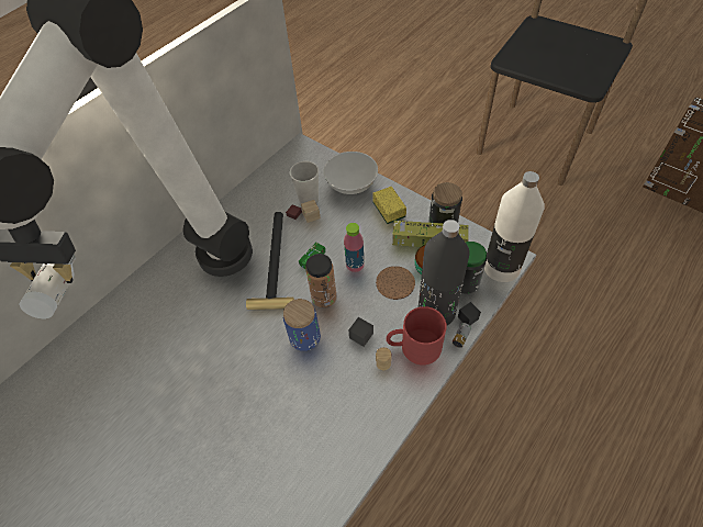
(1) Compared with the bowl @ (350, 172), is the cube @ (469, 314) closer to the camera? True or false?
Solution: True
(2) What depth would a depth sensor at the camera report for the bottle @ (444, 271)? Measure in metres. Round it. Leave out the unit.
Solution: 1.0
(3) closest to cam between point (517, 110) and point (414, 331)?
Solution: point (414, 331)
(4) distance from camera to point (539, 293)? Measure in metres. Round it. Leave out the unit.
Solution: 2.0
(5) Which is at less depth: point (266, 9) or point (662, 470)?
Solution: point (266, 9)
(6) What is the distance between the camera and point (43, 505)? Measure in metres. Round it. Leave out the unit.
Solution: 1.0
